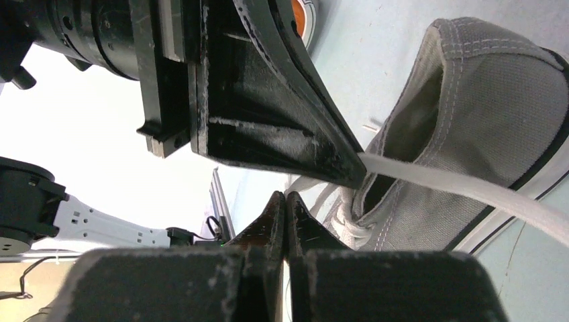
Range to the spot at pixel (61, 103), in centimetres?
64.7

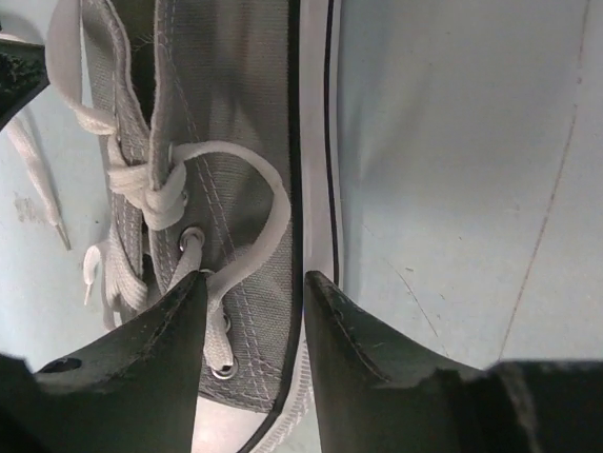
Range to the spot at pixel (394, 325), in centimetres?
16.9

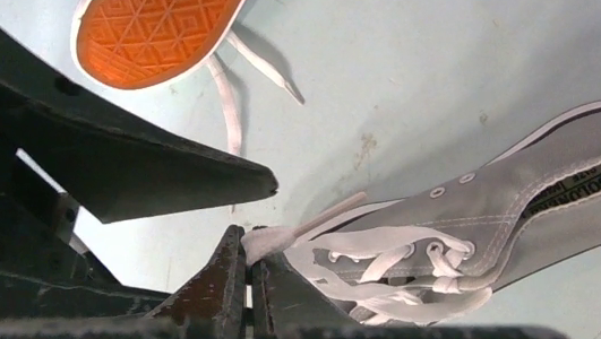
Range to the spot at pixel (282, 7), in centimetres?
33.5

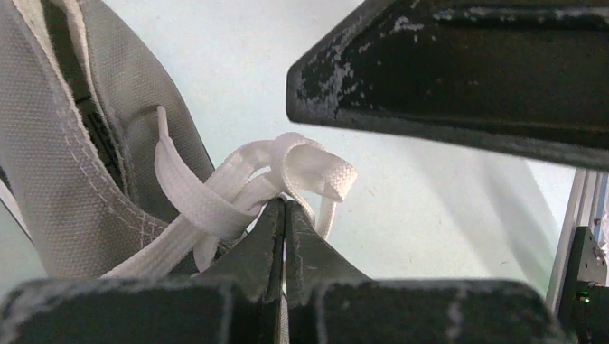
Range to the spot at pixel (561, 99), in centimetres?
6.9

